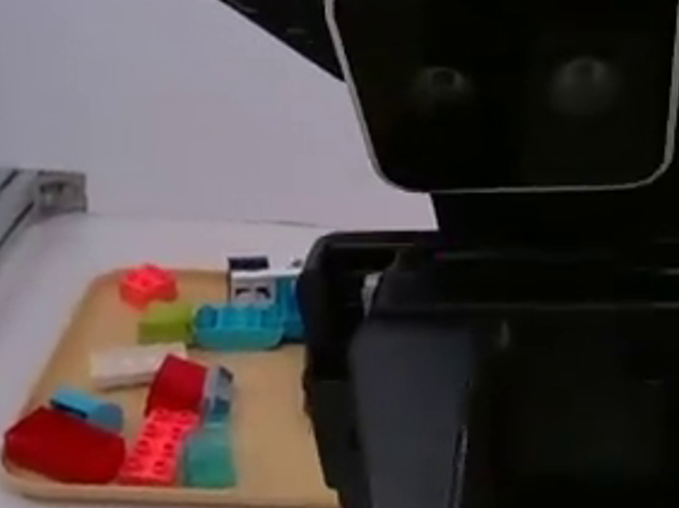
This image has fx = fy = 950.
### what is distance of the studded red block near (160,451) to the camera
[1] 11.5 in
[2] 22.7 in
2

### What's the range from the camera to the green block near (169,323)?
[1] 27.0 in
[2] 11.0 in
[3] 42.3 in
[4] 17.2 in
1

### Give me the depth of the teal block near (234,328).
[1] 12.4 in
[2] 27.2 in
2

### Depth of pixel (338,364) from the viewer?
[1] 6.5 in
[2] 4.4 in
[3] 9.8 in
1

